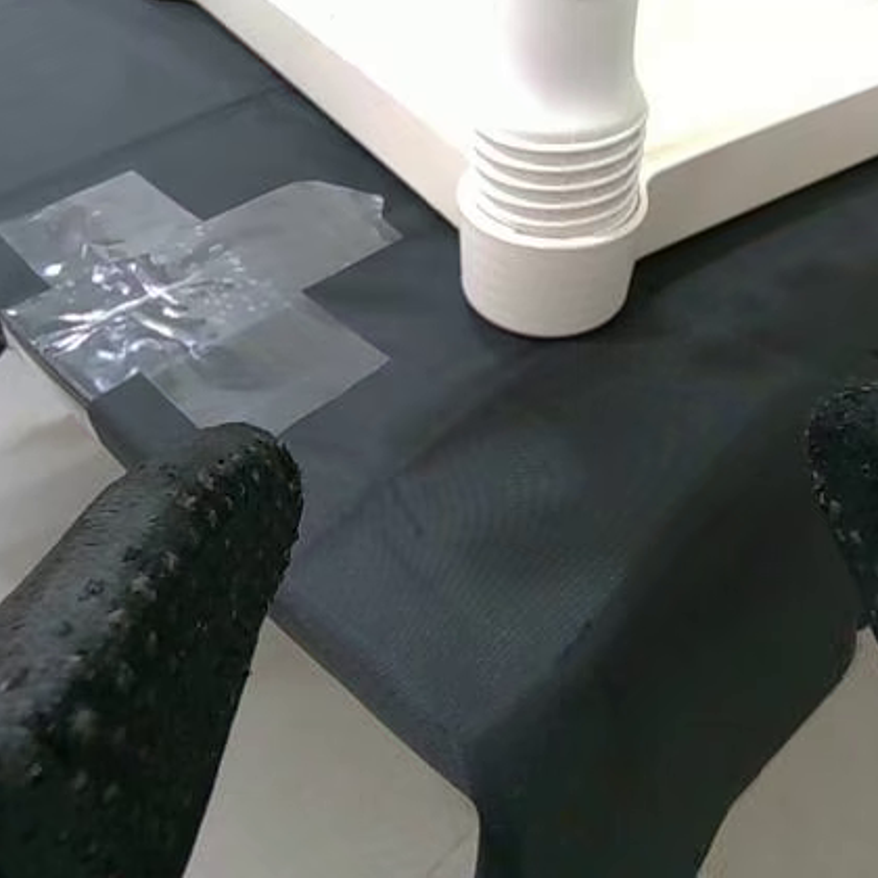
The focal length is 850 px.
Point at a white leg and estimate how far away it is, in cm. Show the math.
Position in the image: (550, 193)
Edge pixels: (484, 102), (644, 106)
Apparent size = √((644 − 484)² + (106 − 102)²) = 160 px
Physical size ≈ 4.3 cm
Distance = focal length × physical size / apparent size = 850 × 4.3 / 160 = 22.8 cm
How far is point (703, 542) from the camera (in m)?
0.21
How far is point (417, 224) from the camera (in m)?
0.29
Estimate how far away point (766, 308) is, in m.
0.25
